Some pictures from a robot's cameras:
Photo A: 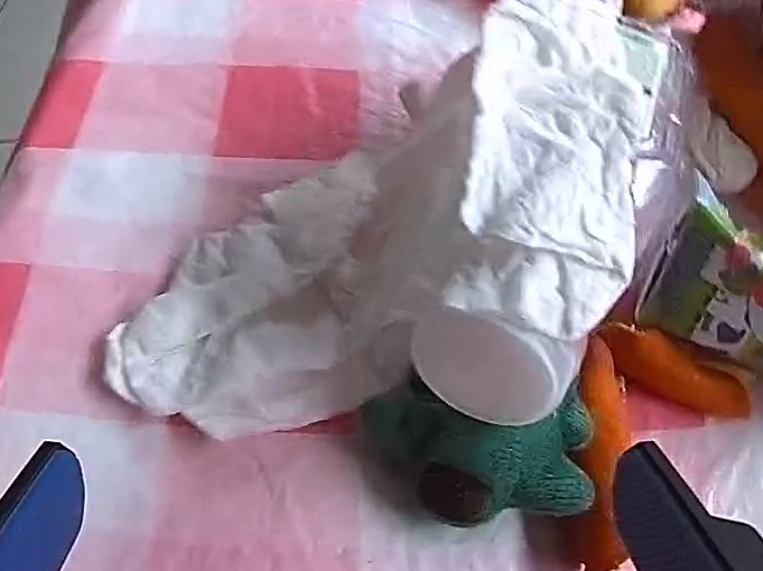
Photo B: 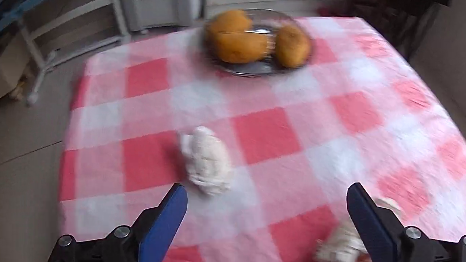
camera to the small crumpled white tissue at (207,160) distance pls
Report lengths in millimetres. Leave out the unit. 180
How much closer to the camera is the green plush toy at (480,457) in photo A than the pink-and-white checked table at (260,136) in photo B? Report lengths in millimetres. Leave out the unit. 51
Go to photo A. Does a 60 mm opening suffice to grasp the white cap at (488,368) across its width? yes
